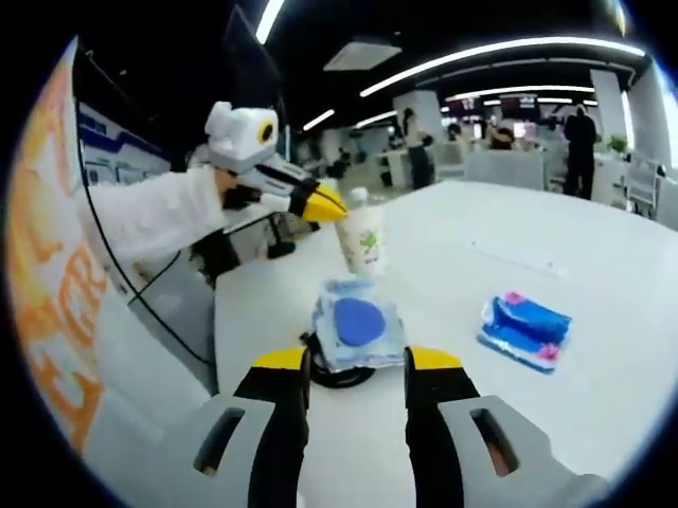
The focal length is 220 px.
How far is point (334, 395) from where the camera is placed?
0.235 metres

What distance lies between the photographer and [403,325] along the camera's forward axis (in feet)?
0.983

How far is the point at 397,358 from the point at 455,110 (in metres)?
3.990

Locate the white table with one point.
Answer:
[593,274]

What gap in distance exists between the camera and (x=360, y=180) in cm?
465.8

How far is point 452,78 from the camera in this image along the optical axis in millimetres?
3251

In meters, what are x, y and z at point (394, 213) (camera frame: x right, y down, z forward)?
(0.157, -0.123, 0.801)

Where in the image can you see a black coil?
[337, 376]

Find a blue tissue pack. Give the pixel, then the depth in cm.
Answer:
(522, 330), 21.9 cm

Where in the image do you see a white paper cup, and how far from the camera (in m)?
(362,241), 0.270 m

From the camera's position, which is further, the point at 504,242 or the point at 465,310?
the point at 504,242

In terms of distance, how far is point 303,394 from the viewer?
0.069m

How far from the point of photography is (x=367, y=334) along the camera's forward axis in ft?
0.952

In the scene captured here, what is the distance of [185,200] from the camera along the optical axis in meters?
0.225

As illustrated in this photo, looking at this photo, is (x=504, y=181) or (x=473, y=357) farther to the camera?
(x=504, y=181)

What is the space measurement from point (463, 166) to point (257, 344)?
277.4cm

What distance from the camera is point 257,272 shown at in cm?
62.0

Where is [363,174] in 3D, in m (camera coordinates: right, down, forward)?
(0.268, -1.566, 4.630)

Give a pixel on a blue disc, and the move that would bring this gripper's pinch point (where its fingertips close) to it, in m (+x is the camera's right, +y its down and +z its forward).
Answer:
[355, 323], offset (-0.005, 0.055, 0.184)

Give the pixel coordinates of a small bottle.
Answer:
(358, 197)

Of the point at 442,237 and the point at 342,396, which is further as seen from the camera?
the point at 442,237

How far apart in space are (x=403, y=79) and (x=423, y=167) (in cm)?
221.5

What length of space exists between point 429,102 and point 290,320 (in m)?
4.558
